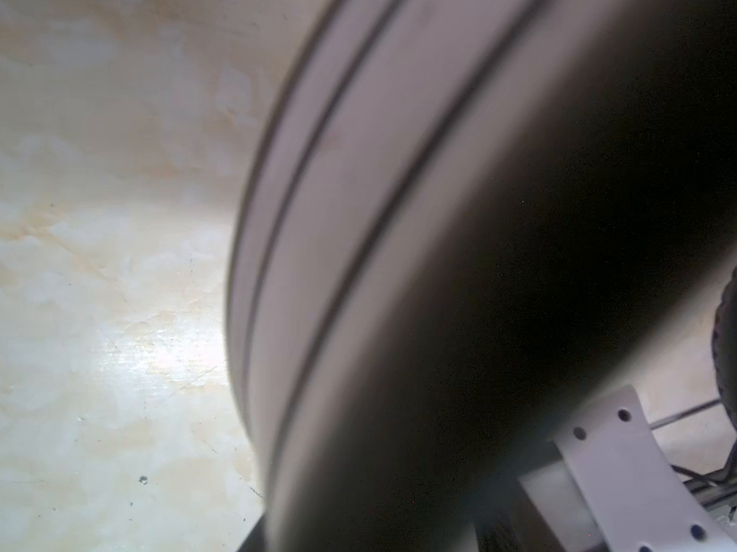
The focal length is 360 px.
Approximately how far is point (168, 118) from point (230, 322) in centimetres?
8.6

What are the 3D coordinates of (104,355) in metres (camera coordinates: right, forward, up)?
(-0.113, 0.165, -0.032)

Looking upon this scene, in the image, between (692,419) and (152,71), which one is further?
(692,419)

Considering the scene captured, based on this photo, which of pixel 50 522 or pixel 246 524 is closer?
pixel 50 522

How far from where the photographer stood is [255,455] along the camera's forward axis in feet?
0.666

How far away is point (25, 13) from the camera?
0.126 metres

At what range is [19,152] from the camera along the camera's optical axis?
0.449ft

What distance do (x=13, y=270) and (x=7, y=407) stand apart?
0.056m

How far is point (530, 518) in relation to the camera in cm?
6.6

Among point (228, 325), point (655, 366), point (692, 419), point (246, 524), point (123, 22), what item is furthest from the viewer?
point (692, 419)

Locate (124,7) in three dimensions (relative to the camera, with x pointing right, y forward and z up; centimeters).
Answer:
(-8.7, 13.3, 9.0)

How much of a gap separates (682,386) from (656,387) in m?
0.043

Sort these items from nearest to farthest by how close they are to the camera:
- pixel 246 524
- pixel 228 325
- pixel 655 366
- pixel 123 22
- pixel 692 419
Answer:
pixel 123 22 < pixel 228 325 < pixel 246 524 < pixel 655 366 < pixel 692 419

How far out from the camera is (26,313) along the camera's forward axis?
15.3 cm

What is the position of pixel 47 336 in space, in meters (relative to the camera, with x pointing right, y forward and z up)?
(-0.129, 0.157, -0.023)

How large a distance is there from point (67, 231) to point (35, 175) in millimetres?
21

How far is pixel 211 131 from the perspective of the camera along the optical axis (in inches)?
5.98

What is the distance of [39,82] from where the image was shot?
133 mm

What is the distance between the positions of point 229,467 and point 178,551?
2.03 inches

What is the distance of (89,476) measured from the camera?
179 millimetres

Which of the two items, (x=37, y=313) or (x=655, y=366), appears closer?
(x=37, y=313)

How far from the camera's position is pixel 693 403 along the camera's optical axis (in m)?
0.350

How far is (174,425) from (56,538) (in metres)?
0.069
